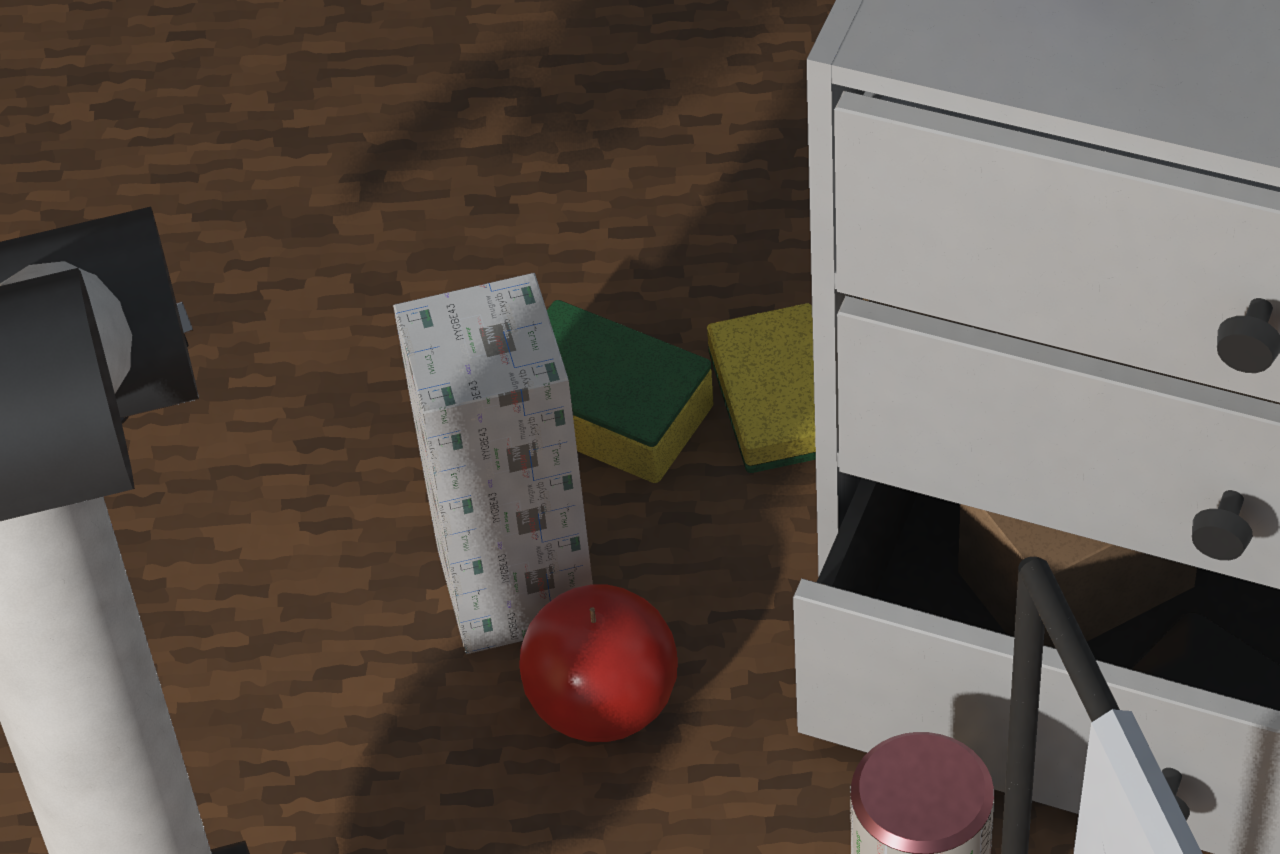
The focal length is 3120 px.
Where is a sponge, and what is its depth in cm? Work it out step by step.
Location: (629, 391)
Endpoints: (590, 456), (640, 332)
Apparent size = sqrt((640 - 590)^2 + (456 - 332)^2) = 134 px
Actual size: about 7.5 cm
Depth = focal length * actual size / apparent size = 3120 * 7.5 / 134 = 174.6 cm
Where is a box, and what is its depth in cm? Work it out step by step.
Location: (496, 454)
Endpoints: (425, 477), (576, 449)
Apparent size = sqrt((576 - 425)^2 + (477 - 449)^2) = 154 px
Actual size: about 7.5 cm
Depth = focal length * actual size / apparent size = 3120 * 7.5 / 154 = 151.9 cm
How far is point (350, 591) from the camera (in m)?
1.681
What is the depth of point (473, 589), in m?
1.608
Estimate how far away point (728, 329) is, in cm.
175.0
